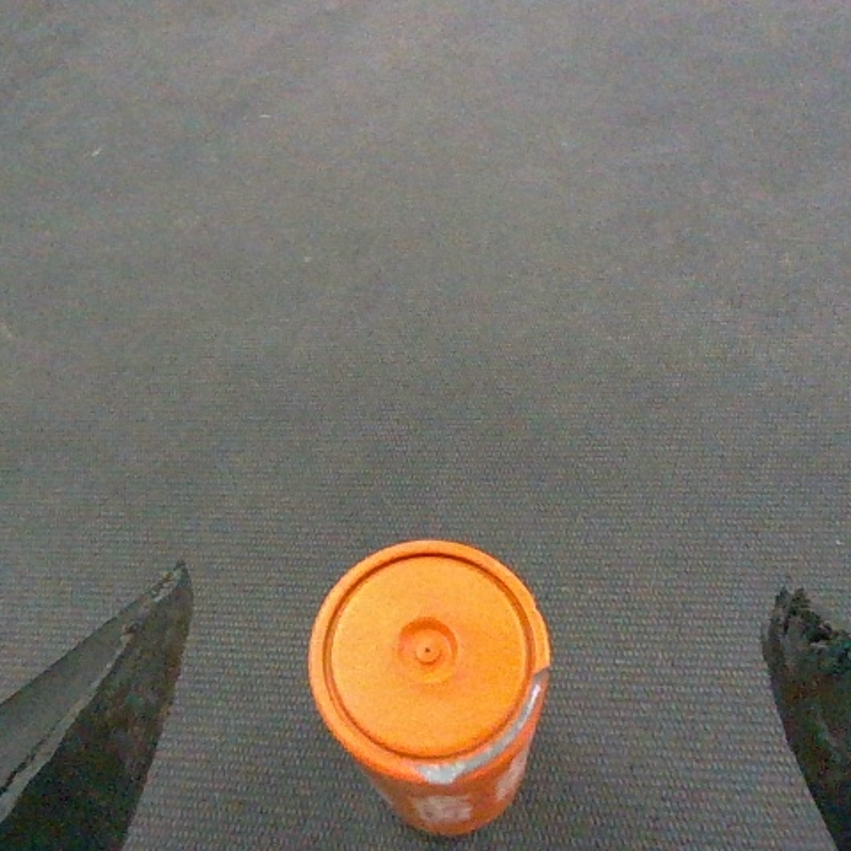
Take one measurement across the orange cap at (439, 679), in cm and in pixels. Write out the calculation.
Actual size ≈ 4.4 cm
Endpoints: (350, 754), (535, 601)
Size in pixels = sqrt((535 - 350)^2 + (754 - 601)^2) = 240 px
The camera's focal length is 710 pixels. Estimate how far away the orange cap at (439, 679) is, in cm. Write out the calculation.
Distance = focal length * actual size / size in pixels = 710 * 4.4 / 240 = 13.0 cm
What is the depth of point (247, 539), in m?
0.246
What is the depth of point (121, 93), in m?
0.492
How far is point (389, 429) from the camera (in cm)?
27.1
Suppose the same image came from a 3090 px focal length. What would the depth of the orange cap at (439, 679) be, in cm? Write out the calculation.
Distance = focal length * actual size / size in pixels = 3090 * 4.4 / 240 = 56.7 cm
